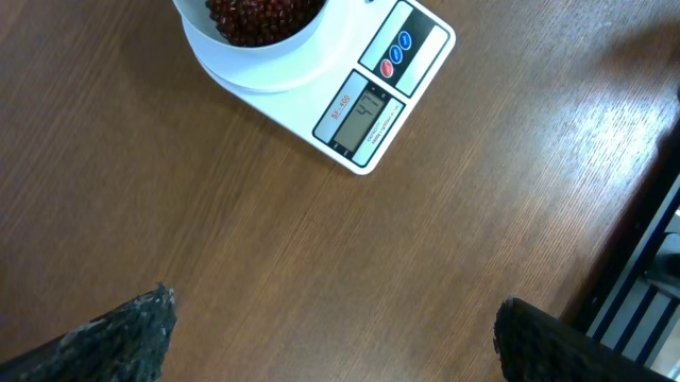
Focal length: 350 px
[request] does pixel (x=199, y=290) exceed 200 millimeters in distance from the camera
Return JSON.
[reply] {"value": true}
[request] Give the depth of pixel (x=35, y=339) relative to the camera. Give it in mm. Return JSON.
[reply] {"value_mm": 325}
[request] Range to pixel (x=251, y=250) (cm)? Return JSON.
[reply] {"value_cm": 32}
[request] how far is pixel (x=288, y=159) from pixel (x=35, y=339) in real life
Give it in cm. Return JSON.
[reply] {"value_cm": 30}
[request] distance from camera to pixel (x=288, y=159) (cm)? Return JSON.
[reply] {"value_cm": 32}
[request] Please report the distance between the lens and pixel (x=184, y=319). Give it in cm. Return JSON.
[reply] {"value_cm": 32}
